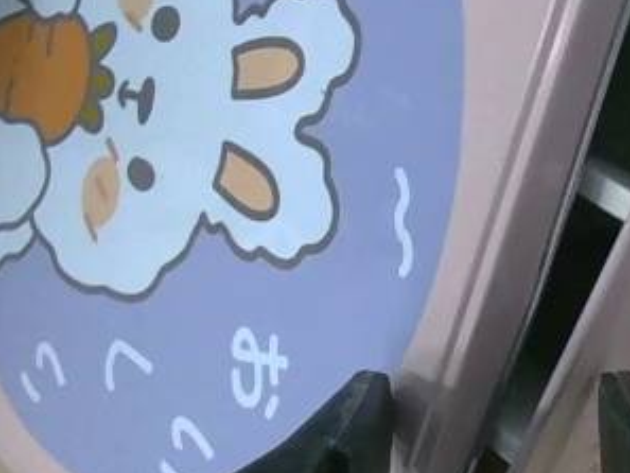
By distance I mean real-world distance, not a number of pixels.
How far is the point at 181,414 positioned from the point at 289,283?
0.135 ft

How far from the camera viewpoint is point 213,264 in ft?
0.614

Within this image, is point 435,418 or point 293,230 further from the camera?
point 293,230

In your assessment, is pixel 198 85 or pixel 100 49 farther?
pixel 100 49

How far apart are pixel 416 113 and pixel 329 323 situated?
40mm

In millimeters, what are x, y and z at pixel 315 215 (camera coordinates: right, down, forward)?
(1, -4, 167)

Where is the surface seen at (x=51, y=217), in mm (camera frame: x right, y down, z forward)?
(-58, -4, 227)

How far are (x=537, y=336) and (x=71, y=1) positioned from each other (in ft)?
0.462

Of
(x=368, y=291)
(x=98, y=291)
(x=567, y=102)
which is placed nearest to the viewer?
(x=567, y=102)

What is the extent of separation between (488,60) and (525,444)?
6.0 cm

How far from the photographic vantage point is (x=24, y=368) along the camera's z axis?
0.231 m

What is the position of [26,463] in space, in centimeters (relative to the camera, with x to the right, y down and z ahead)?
(-6.5, 5.3, 22.8)

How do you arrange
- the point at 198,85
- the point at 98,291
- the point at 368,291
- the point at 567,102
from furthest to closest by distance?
the point at 98,291 → the point at 198,85 → the point at 368,291 → the point at 567,102

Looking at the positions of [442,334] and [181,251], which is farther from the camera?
[181,251]

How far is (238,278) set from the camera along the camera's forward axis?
0.182m

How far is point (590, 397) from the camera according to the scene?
0.144 m

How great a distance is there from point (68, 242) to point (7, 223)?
2.5cm

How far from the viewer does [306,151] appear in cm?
16.9

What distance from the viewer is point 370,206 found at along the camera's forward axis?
0.156 meters

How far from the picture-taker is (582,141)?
131mm

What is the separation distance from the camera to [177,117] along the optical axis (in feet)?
0.647

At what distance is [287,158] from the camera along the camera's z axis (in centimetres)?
17.2
